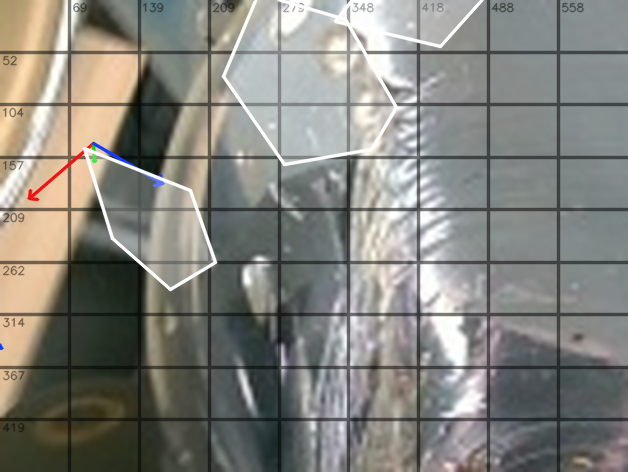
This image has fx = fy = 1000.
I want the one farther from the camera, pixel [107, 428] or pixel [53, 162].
pixel [53, 162]
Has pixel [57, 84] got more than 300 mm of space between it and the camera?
no
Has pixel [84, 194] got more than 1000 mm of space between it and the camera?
no
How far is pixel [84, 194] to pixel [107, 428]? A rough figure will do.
479 mm
